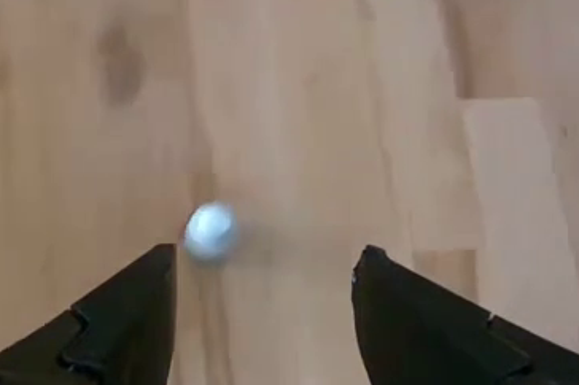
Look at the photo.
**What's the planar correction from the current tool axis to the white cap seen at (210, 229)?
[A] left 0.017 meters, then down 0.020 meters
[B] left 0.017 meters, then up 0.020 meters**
A

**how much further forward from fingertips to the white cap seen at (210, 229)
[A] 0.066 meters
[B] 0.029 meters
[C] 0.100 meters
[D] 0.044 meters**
A

